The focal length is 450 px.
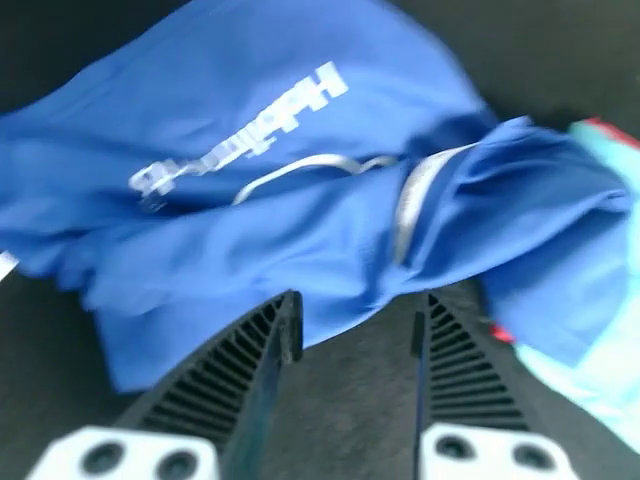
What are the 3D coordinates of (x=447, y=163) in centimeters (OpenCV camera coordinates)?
(7.8, -4.1, 26.7)

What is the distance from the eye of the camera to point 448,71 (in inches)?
11.44

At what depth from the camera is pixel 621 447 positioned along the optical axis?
11.88 inches

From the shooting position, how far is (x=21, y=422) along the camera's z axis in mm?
288

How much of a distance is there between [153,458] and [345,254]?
0.698ft

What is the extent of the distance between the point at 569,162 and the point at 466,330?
0.189 m

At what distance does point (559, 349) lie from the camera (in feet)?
0.808

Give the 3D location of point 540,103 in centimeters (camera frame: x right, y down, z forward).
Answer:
(14.8, -8.6, 30.0)

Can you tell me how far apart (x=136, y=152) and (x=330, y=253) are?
0.451 ft

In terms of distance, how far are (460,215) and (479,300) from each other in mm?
61

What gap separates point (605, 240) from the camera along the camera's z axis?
23.5 cm

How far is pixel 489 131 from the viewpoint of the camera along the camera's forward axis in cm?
29.3

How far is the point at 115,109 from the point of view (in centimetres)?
28.5

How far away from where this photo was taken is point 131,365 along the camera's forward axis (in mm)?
282

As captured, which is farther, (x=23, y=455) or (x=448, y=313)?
(x=23, y=455)

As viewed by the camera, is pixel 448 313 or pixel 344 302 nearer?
pixel 448 313

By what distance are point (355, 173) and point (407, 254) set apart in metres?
0.062

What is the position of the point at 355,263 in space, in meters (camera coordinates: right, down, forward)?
(0.025, 0.018, 0.281)

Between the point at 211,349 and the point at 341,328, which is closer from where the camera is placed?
the point at 211,349

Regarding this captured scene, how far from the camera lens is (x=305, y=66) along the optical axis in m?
0.287

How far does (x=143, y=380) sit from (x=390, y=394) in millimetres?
156
